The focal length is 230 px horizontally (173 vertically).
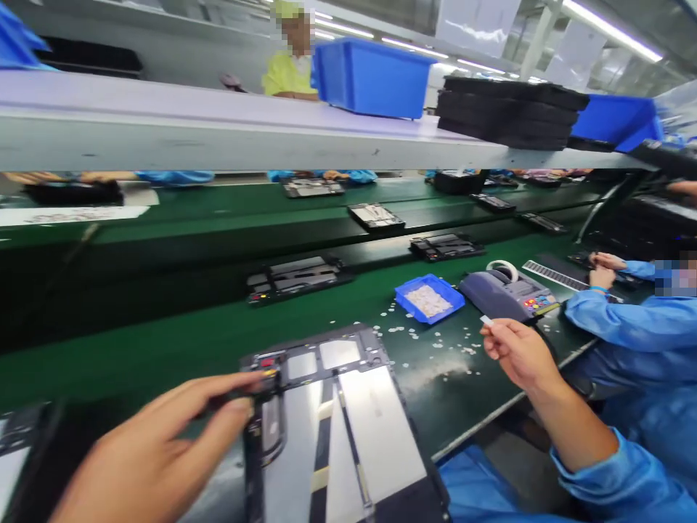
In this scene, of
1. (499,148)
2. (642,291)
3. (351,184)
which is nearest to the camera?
(499,148)

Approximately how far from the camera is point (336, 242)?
2.744ft

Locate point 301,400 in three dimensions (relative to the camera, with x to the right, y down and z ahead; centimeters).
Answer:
(-4.8, 20.2, 28.2)

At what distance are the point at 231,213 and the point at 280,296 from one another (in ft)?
1.877

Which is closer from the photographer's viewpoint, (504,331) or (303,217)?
(504,331)

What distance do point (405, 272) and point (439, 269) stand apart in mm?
117

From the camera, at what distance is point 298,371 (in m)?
0.307

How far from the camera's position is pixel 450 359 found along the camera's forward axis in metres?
0.445

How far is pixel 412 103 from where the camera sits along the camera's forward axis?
0.545m

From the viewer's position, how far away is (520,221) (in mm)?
984

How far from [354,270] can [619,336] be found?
721 millimetres

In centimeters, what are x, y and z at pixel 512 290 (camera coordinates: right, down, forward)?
(35.9, 8.6, 43.6)

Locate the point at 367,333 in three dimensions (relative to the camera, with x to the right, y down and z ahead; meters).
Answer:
(0.028, 0.135, 0.337)

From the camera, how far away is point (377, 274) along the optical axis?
682 millimetres

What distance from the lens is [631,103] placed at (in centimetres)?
37.6

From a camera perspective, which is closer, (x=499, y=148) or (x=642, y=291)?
(x=499, y=148)

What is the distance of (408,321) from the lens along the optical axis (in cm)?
53.9

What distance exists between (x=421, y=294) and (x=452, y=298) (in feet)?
0.279

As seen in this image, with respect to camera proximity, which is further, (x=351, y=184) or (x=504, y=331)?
(x=351, y=184)

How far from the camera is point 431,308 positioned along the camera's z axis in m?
0.549

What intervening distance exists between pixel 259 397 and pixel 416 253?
0.624m

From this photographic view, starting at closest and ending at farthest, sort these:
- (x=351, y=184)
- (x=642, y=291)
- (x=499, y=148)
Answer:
(x=499, y=148) → (x=642, y=291) → (x=351, y=184)

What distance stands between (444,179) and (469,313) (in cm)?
107.1
